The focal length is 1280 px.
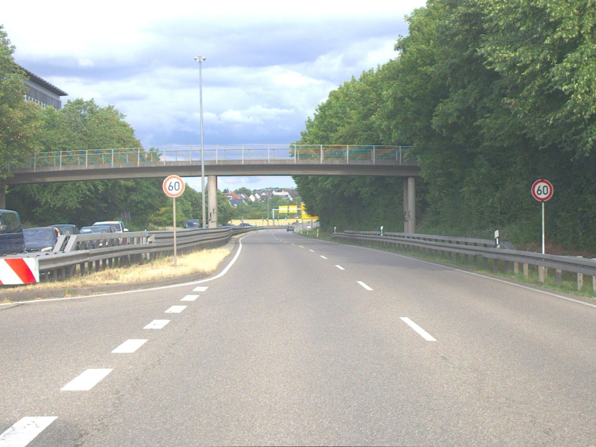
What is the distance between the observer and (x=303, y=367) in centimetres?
1291

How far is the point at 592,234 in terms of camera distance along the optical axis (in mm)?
42664

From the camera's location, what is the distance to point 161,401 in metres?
10.5

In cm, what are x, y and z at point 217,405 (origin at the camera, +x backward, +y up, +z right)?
(-1021, -145, -64)

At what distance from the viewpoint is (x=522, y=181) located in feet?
170

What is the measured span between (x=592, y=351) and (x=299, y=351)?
11.1 ft

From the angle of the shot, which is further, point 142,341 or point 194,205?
point 194,205

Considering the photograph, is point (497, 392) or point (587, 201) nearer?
point (497, 392)

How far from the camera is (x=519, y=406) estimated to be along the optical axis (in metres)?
10.5

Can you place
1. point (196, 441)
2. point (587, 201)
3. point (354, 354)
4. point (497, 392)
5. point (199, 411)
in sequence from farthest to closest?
point (587, 201) → point (354, 354) → point (497, 392) → point (199, 411) → point (196, 441)

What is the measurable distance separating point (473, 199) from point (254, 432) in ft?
212

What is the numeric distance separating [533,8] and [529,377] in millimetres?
16486

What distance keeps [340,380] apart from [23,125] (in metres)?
70.4

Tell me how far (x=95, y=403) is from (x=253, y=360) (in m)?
3.44

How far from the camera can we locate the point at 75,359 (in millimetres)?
13578

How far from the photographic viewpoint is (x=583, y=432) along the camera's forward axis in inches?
359

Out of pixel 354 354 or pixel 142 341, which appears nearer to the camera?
pixel 354 354

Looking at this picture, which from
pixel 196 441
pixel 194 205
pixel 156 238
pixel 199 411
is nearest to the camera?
pixel 196 441

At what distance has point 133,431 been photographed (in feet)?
29.7

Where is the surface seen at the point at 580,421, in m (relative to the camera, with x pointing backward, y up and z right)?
(-9.55, -1.47, 2.11)

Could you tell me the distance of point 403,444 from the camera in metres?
8.54

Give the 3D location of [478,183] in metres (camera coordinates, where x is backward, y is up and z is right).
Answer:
(-66.63, 2.10, 9.42)

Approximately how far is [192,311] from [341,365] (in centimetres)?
769
